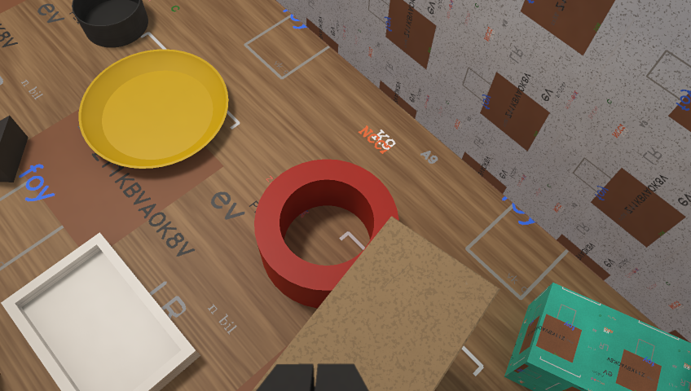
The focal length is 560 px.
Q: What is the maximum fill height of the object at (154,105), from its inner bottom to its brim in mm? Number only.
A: 13
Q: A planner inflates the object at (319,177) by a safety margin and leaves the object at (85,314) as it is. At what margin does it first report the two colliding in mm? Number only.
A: 80
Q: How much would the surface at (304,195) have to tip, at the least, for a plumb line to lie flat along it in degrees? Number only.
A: 0
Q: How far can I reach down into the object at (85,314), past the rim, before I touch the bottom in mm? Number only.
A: 11
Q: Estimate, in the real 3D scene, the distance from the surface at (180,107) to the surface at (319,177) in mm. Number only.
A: 179
